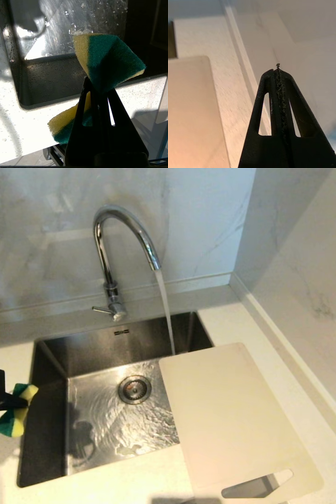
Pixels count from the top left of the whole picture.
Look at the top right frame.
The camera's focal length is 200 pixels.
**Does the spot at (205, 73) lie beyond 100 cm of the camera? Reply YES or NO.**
NO

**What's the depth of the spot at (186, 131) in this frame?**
The spot at (186, 131) sits about 40.3 cm away.

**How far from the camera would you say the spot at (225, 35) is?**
I'd estimate 61.2 cm.

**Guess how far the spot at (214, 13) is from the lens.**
Somewhere near 66.8 cm.

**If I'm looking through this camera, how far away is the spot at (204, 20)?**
Around 64.2 cm.

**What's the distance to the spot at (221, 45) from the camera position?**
About 58.7 cm.

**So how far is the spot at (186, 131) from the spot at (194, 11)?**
The distance is about 43.1 cm.

